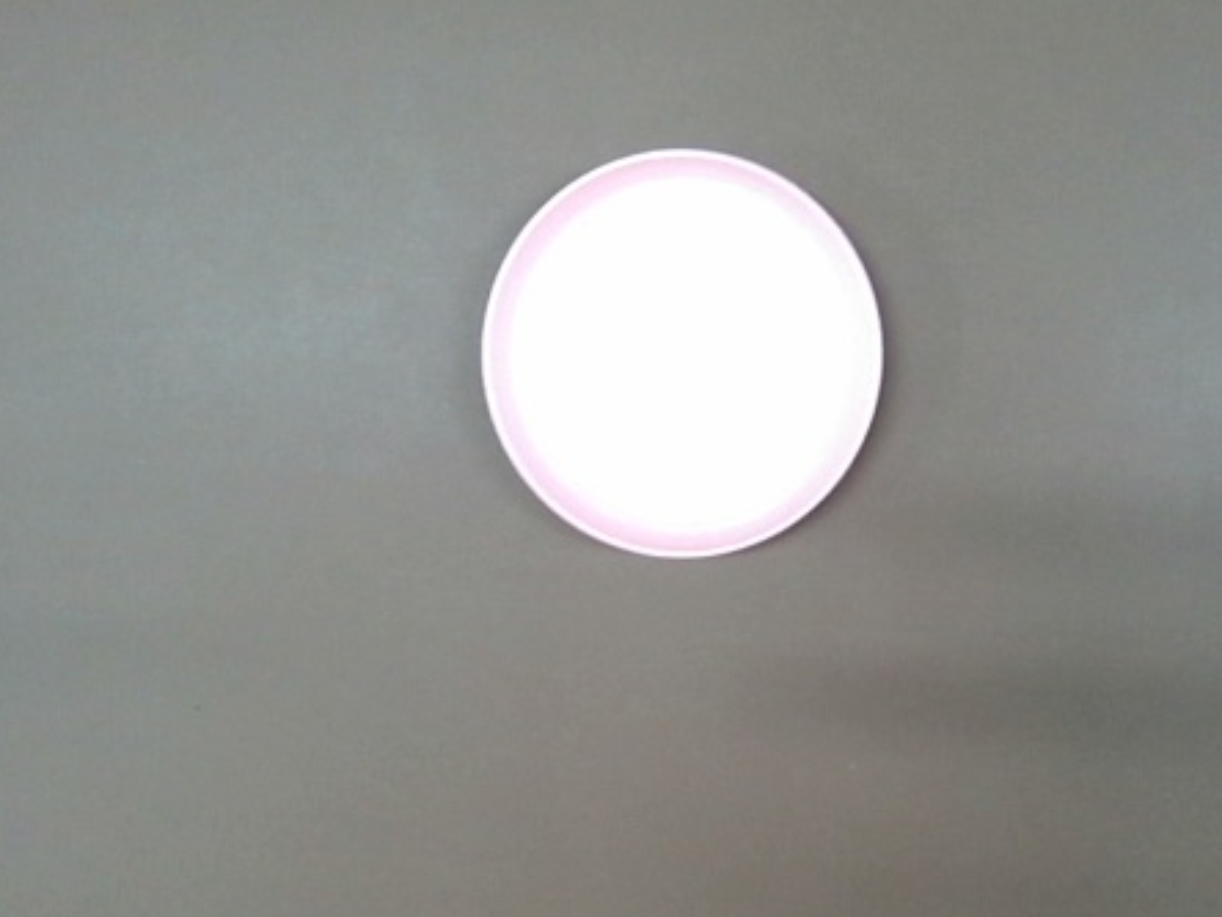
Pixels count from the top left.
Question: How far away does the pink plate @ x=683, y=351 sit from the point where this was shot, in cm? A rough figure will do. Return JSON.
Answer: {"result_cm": 55}

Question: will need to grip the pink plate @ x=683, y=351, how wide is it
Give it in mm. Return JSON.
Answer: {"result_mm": 202}

